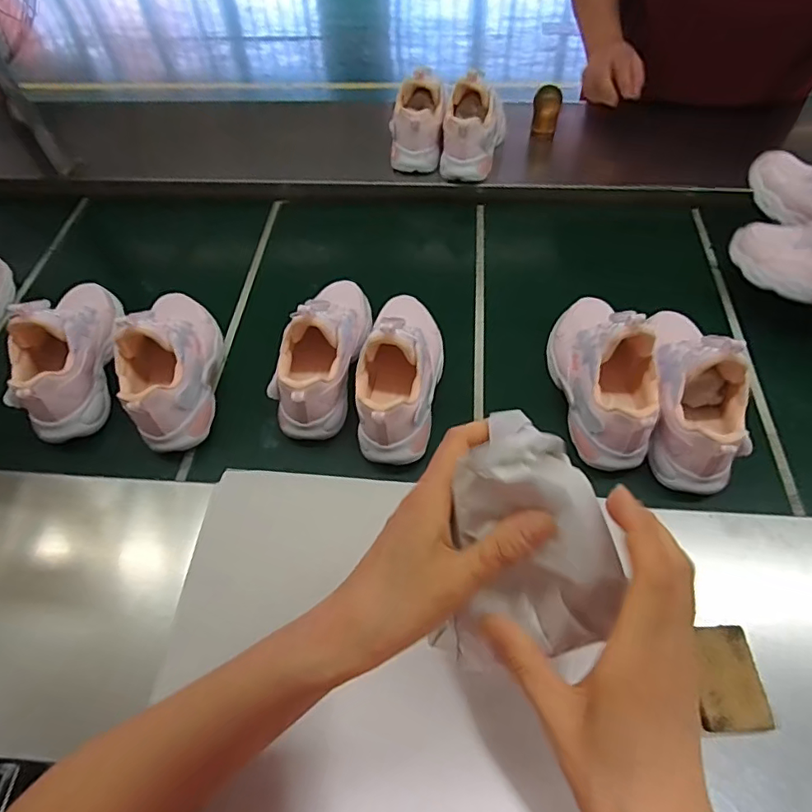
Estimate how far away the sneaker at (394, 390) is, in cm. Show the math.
Opposite edges: (413, 297), (380, 463)
Physical size across the view ≈ 18.3 cm
Size in the image = √((413 − 380)² + (463 − 297)²) = 169 px
Focal length ≈ 520 px
Distance from the camera = focal length × physical size / size in the image = 520 × 18.3 / 169 = 56.3 cm
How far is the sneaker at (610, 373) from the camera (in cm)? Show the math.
Opposite edges: (594, 297), (608, 471)
Physical size across the view ≈ 18.2 cm
Size in the image = √((608 − 594)² + (471 − 297)²) = 175 px
Distance from the camera = focal length × physical size / size in the image = 520 × 18.2 / 175 = 54.1 cm
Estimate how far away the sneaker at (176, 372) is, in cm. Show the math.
Opposite edges: (170, 293), (170, 452)
Physical size across the view ≈ 18.0 cm
Size in the image = 452 − 293 = 159 px
Distance from the camera = focal length × physical size / size in the image = 520 × 18.0 / 159 = 58.9 cm
